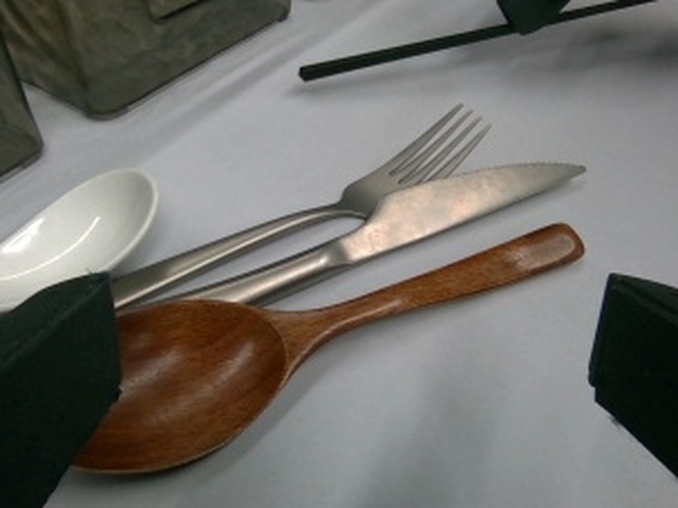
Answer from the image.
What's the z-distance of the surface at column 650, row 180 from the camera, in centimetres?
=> approx. 22.6 cm
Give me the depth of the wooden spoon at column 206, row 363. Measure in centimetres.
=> approx. 12.9 cm
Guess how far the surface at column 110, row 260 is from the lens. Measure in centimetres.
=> approx. 13.8 cm
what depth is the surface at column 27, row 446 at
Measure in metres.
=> approx. 0.061 m
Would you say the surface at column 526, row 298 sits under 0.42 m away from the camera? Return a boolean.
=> true
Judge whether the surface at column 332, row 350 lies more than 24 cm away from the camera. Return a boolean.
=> false
